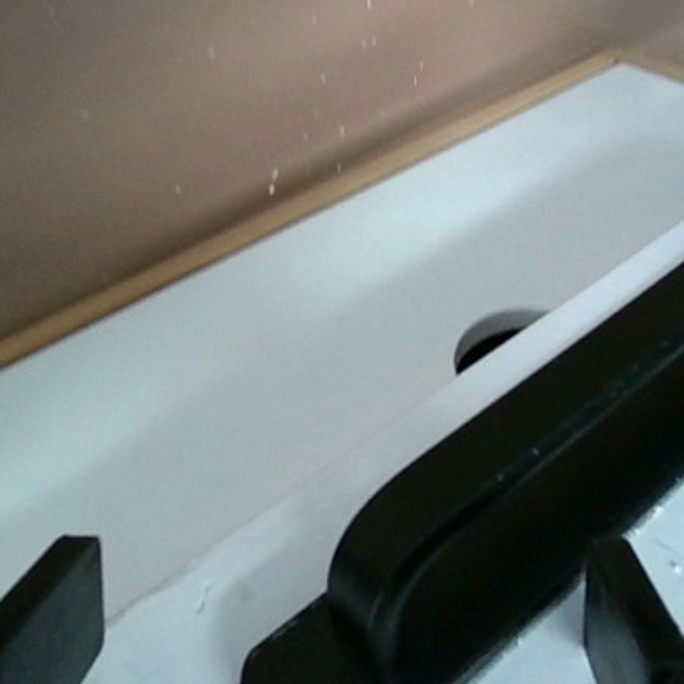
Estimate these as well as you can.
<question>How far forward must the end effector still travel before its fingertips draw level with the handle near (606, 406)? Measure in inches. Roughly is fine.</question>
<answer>1</answer>
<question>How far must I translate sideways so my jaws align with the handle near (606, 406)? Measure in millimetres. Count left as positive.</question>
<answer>-57</answer>
